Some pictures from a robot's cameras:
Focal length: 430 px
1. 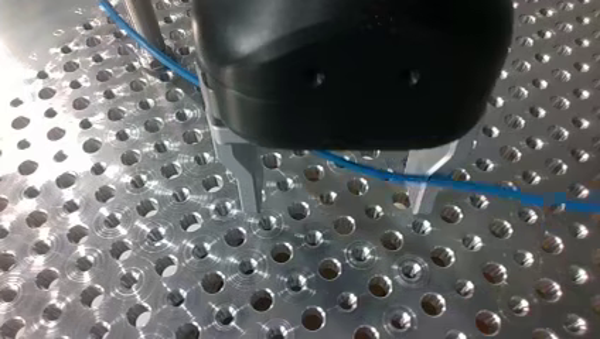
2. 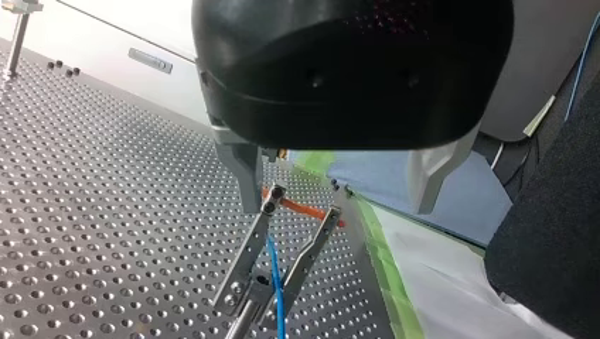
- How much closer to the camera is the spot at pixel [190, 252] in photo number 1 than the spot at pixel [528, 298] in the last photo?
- 58.4 cm.
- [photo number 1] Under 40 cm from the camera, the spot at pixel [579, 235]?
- Yes.
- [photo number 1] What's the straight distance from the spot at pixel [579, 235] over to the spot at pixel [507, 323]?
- 5.2 cm.
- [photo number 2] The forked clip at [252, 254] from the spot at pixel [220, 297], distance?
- 2.5 cm.
